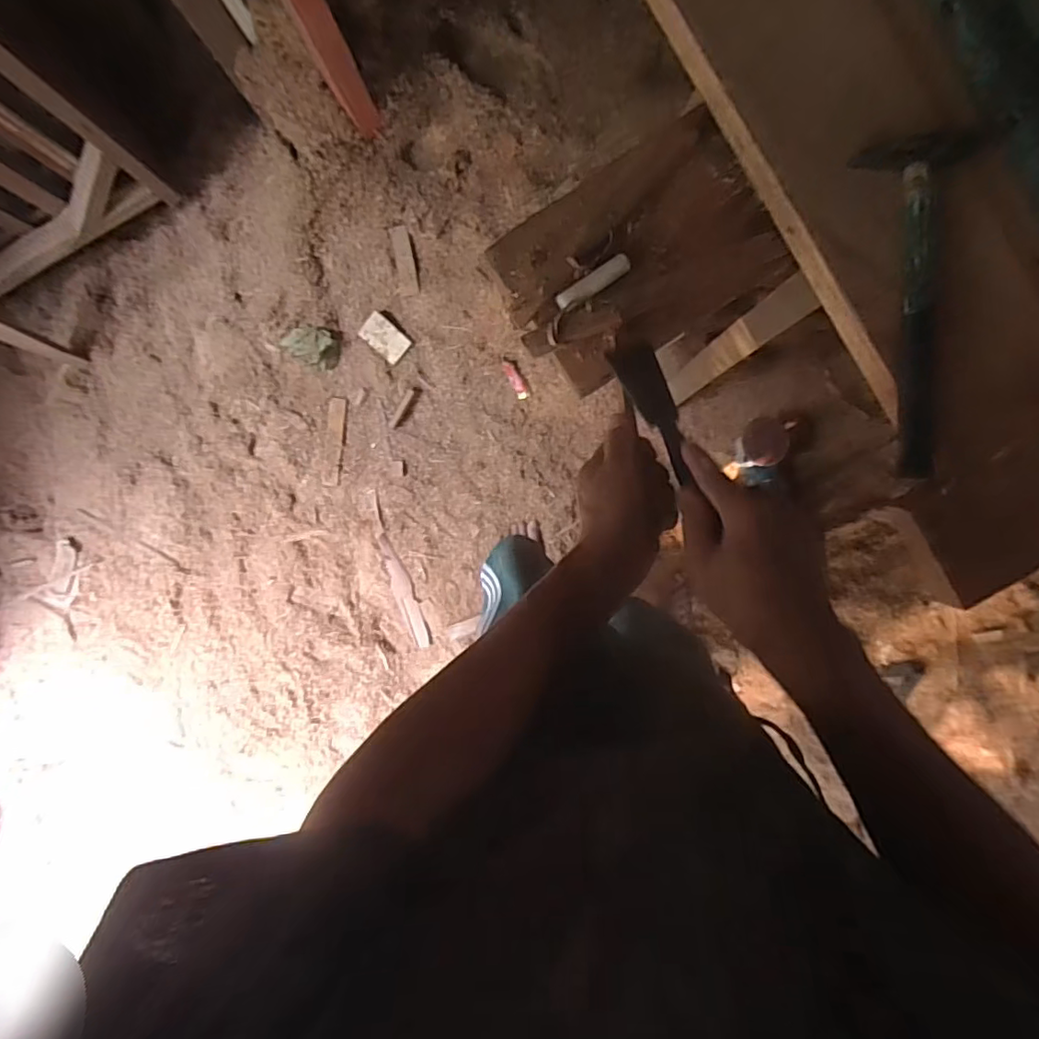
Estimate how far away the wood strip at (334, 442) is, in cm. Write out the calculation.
Endpoints: (337, 397), (333, 486)
Physical size ≈ 19.2 cm
Size in pixels = sqrt((337 - 333)^2 + (486 - 397)^2) = 89 px
Focal length ≈ 580 px
Depth = focal length * physical size / size in pixels = 580 * 19.2 / 89 = 125.1 cm
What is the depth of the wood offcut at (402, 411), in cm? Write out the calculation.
Endpoints: (415, 388), (392, 429)
Physical size ≈ 10.3 cm
Size in pixels = sqrt((415 - 392)^2 + (429 - 388)^2) = 47 px
Depth = focal length * physical size / size in pixels = 580 * 10.3 / 47 = 127.1 cm
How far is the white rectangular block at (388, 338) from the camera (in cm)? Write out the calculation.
Endpoints: (365, 319), (405, 356)
Physical size ≈ 10.9 cm
Size in pixels = sqrt((405 - 365)^2 + (356 - 319)^2) = 54 px
Depth = focal length * physical size / size in pixels = 580 * 10.9 / 54 = 117.1 cm
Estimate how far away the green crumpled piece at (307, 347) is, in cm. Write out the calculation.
Endpoints: (280, 346), (341, 346)
Physical size ≈ 12.7 cm
Size in pixels = 341 - 280 = 61 px
Depth = focal length * physical size / size in pixels = 580 * 12.7 / 61 = 120.8 cm
